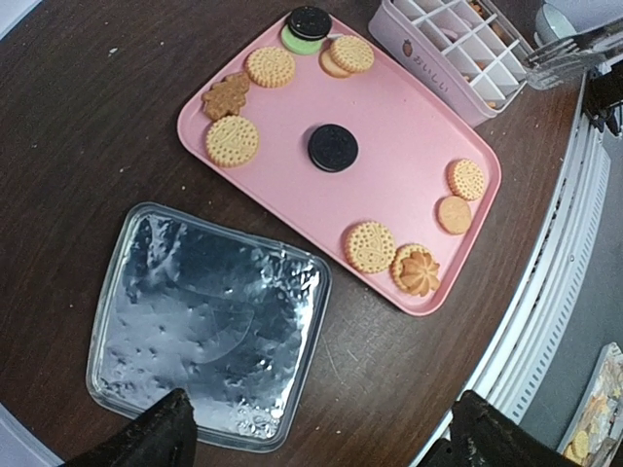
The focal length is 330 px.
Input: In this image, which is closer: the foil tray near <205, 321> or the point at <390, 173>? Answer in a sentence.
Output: Comparing the foil tray near <205, 321> and the point at <390, 173>, the smaller distance from the camera belongs to the foil tray near <205, 321>.
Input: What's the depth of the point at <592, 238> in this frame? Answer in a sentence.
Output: The camera sees the point at <592, 238> at a depth of 40.2 cm.
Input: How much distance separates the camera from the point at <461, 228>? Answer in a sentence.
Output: The camera sees the point at <461, 228> at a depth of 32.4 cm.
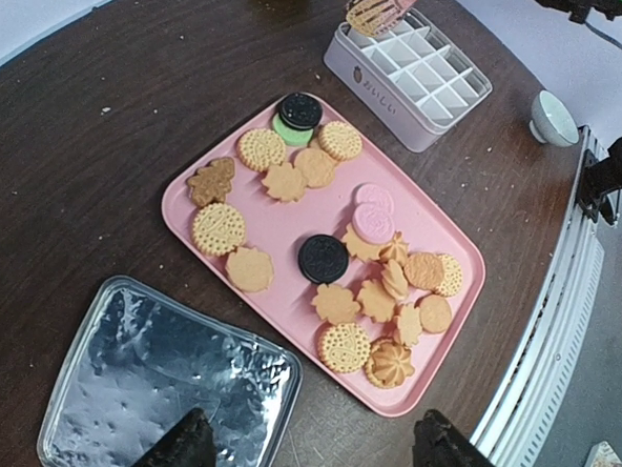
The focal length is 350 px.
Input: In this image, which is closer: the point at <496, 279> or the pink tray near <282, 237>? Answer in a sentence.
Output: Comparing the point at <496, 279> and the pink tray near <282, 237>, the smaller distance from the camera belongs to the pink tray near <282, 237>.
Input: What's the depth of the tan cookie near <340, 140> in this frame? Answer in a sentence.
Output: The camera sees the tan cookie near <340, 140> at a depth of 36.2 cm.
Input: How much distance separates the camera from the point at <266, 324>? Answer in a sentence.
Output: The camera sees the point at <266, 324> at a depth of 29.7 cm.
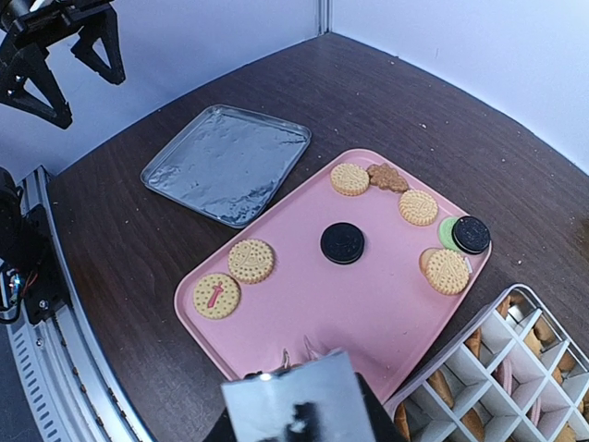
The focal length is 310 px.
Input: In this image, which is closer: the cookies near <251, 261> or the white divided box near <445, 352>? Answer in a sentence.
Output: Comparing the cookies near <251, 261> and the white divided box near <445, 352>, the smaller distance from the camera belongs to the white divided box.
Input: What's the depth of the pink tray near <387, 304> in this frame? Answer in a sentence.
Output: The camera sees the pink tray near <387, 304> at a depth of 29.0 cm.
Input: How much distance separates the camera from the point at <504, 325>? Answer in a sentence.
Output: The camera sees the point at <504, 325> at a depth of 22.0 cm.
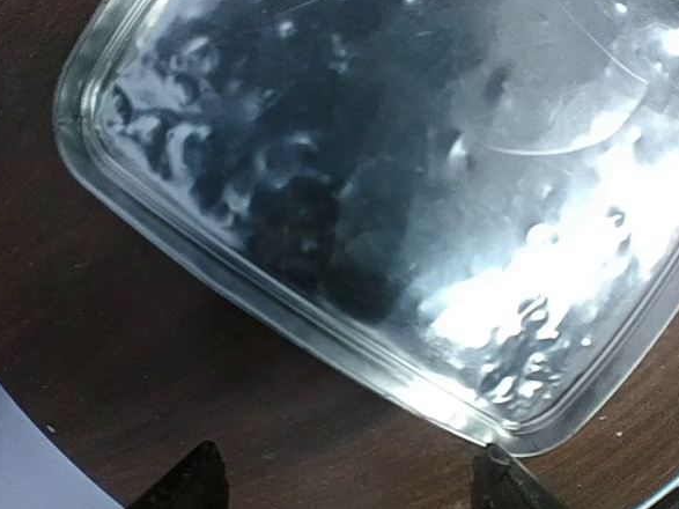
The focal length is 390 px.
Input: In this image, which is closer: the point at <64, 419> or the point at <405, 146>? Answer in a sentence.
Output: Comparing the point at <64, 419> and the point at <405, 146>, the smaller distance from the camera belongs to the point at <405, 146>.
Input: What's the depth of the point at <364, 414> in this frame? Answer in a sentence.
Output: The camera sees the point at <364, 414> at a depth of 11.6 cm.
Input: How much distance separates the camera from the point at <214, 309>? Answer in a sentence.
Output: The camera sees the point at <214, 309> at a depth of 10.3 cm.
